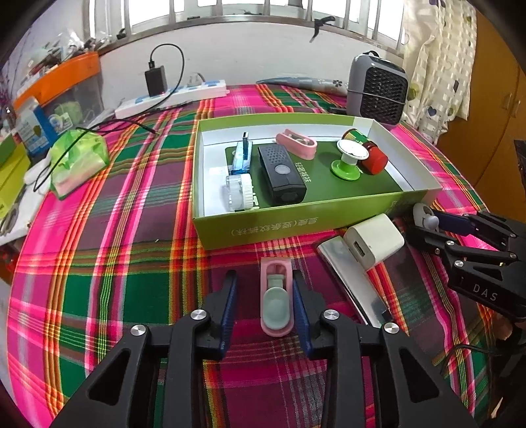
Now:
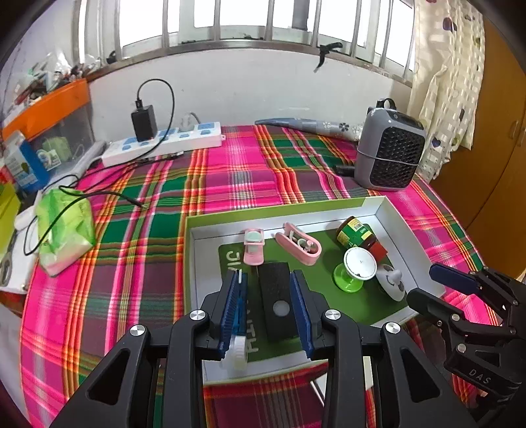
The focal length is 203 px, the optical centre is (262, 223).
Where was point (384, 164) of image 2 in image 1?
[372, 99]
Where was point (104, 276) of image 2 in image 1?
[115, 182]
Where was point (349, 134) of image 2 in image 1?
[343, 89]
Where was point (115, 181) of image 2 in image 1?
[129, 126]
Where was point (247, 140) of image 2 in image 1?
[249, 93]
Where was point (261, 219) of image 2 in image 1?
[263, 125]
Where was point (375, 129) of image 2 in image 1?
[360, 70]
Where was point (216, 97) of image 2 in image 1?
[219, 64]
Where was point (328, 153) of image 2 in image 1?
[322, 101]
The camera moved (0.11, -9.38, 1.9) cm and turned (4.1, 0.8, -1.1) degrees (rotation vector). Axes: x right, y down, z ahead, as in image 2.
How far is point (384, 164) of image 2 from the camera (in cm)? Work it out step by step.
Match in image 1: (372, 99)
Lens distortion: too large to triangulate
Depth by eye ≈ 24.4 cm
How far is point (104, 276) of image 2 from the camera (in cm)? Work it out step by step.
Match in image 1: (115, 182)
Lens distortion: too large to triangulate
Depth by eye ≈ 16.7 cm
